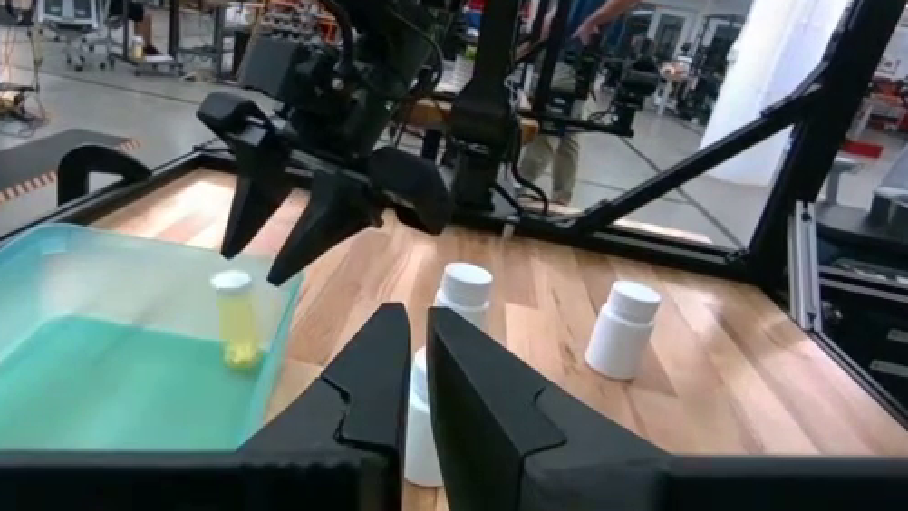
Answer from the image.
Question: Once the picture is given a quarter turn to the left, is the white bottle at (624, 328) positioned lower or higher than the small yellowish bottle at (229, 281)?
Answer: higher

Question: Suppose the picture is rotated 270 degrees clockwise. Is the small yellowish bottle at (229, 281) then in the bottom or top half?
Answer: bottom

